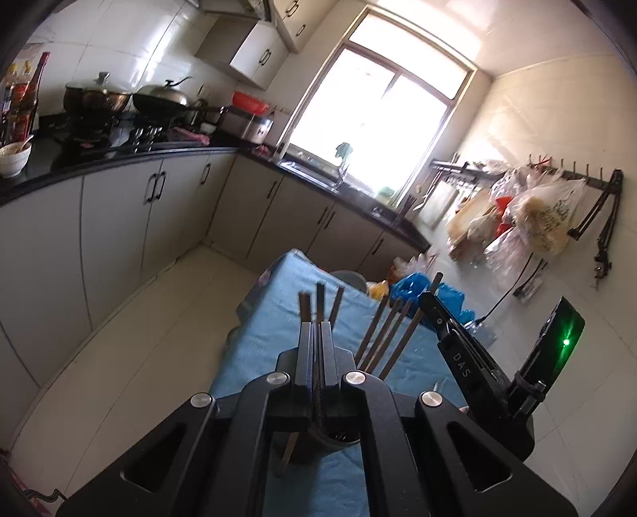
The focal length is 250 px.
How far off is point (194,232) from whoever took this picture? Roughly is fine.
5 feet
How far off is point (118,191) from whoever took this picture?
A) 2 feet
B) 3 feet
A
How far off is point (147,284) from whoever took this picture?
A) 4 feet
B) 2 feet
A
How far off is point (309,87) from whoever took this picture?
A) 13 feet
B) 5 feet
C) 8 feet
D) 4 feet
B
